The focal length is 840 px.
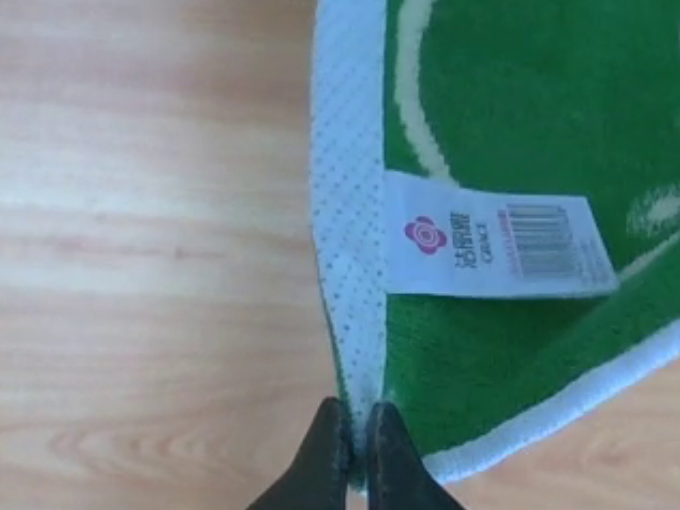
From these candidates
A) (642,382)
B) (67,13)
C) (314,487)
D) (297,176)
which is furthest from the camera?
(642,382)

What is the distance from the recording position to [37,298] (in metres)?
0.30

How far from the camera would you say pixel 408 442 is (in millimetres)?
121

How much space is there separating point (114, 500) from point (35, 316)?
0.09 metres

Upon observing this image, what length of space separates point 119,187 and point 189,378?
0.08 meters

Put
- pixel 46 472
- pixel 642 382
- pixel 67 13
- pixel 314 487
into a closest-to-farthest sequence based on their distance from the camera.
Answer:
pixel 314 487 < pixel 67 13 < pixel 46 472 < pixel 642 382

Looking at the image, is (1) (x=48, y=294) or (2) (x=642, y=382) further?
(2) (x=642, y=382)

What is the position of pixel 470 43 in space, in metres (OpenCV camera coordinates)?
(0.041, -0.065, 0.262)

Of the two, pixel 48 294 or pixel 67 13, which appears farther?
pixel 48 294

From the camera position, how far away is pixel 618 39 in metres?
0.27

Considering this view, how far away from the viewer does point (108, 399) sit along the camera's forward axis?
12.44 inches

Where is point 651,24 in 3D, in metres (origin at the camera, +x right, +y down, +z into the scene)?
(0.102, -0.075, 0.274)

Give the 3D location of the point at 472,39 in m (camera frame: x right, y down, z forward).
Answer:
(0.041, -0.066, 0.262)

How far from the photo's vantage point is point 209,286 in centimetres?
30.6

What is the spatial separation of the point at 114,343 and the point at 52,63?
0.331ft

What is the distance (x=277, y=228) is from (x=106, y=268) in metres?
0.06

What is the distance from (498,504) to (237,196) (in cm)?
18.5

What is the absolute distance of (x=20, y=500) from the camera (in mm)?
326

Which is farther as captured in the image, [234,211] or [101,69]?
[234,211]

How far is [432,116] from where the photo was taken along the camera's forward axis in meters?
0.25

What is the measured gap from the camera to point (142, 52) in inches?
10.76

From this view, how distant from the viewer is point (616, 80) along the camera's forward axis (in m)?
0.27
